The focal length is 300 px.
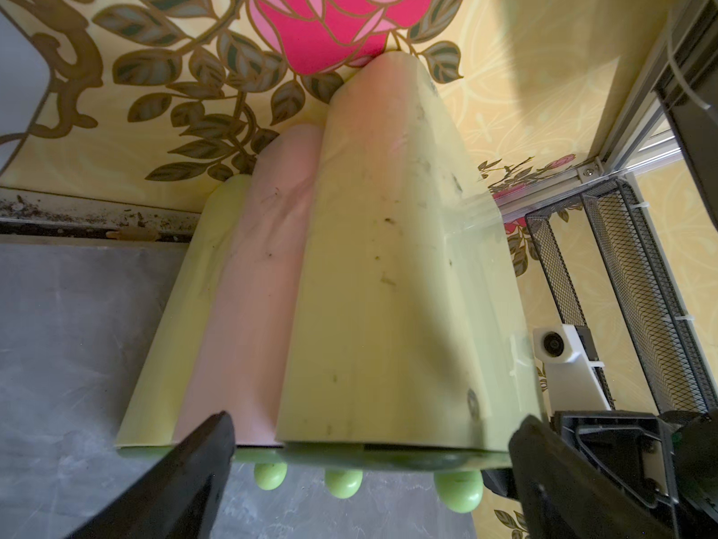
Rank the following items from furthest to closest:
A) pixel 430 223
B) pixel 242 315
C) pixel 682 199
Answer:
pixel 682 199 > pixel 242 315 > pixel 430 223

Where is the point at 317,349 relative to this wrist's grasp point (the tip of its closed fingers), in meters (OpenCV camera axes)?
(-0.018, -0.020, 0.017)

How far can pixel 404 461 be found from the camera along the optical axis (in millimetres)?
100

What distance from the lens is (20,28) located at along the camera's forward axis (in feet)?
0.401

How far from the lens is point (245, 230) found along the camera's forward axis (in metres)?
0.178

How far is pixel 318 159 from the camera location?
19.1 cm

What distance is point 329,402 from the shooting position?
103mm

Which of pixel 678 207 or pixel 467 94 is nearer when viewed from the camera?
pixel 467 94

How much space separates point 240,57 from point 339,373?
0.523 ft

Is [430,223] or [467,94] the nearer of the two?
[430,223]

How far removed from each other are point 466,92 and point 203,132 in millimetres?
201

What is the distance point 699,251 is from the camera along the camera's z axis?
17.88 inches

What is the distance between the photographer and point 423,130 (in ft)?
0.494

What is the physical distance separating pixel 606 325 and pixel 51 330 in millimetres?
704

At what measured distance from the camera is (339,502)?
33.2cm

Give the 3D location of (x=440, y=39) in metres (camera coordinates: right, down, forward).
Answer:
(0.051, -0.133, 0.181)

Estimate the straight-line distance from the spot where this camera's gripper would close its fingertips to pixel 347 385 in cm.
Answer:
1.5

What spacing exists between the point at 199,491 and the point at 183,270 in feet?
0.577

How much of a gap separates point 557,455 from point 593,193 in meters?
0.569

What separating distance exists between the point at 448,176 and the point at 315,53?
100 millimetres

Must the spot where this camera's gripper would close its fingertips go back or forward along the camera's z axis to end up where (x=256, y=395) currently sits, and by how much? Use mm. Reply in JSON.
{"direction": "forward", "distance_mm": 33}

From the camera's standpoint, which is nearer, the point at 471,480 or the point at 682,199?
the point at 471,480

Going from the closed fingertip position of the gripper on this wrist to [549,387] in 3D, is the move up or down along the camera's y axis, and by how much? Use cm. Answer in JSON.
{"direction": "down", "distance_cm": 3.4}

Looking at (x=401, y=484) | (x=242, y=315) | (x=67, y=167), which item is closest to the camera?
(x=242, y=315)

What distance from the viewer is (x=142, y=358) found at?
0.731 feet

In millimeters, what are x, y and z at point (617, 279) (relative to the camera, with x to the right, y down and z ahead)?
(425, 15, 481)

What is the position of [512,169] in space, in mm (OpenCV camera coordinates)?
(231, -141, 440)
